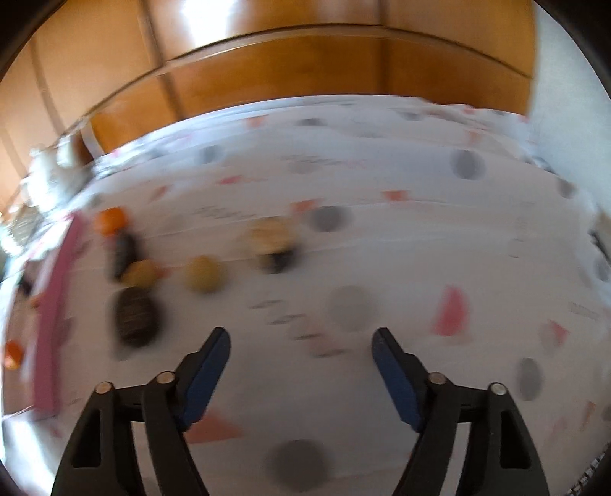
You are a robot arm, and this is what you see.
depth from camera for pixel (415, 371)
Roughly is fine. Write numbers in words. Seven centimetres.
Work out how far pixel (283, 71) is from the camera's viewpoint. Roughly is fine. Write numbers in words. Twenty-nine centimetres.
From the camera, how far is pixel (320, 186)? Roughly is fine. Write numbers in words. Twenty-one centimetres.
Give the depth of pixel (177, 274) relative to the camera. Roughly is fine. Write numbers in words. Seventeen centimetres.
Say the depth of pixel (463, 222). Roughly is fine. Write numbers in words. Seventeen centimetres.
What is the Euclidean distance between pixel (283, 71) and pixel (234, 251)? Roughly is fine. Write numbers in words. Thirty-four centimetres.
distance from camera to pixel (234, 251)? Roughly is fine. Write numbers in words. Eighteen centimetres.
